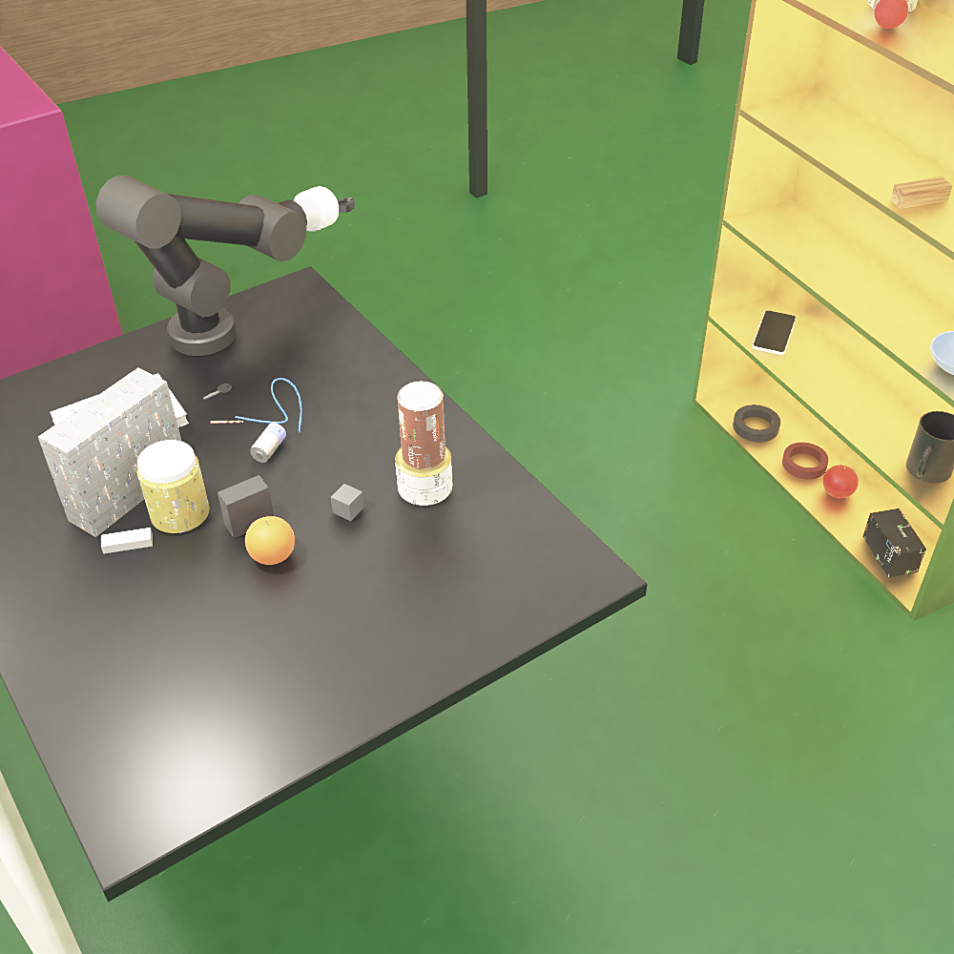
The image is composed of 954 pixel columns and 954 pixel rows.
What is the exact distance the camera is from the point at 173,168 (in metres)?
3.89

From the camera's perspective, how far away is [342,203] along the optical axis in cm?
218.3

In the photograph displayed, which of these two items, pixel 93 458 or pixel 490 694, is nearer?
pixel 93 458

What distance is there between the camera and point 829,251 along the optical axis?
2491 millimetres

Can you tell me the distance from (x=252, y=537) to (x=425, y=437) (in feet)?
0.94

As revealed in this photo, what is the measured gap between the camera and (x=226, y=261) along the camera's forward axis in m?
3.47

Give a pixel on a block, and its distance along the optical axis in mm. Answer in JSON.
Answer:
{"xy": [126, 540], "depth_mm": 1714}

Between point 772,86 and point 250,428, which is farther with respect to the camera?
point 772,86

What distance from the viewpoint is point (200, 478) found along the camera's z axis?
1722mm

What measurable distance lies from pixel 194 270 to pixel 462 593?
29.89 inches

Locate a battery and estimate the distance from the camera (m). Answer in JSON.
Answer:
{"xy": [268, 443], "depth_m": 1.848}

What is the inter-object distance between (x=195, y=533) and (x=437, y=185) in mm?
2303

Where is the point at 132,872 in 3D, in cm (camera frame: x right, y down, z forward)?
(-40.1, 45.9, 134.9)

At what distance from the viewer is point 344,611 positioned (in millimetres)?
1632

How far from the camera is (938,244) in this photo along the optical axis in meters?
2.04

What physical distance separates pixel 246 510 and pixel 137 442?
19.7cm

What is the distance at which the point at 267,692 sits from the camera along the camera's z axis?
1533mm

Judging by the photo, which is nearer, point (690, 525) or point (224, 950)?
point (224, 950)

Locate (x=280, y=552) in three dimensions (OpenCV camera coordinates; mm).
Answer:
(-281, 109, 1664)
